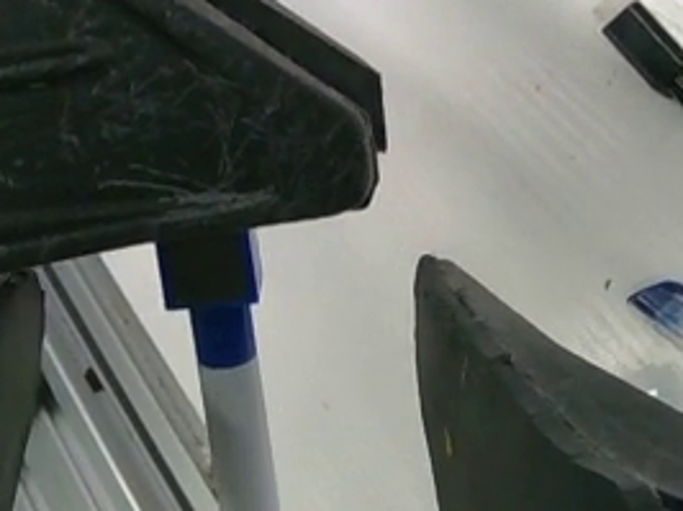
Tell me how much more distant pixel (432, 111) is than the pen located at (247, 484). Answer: Something like 0.152 m.
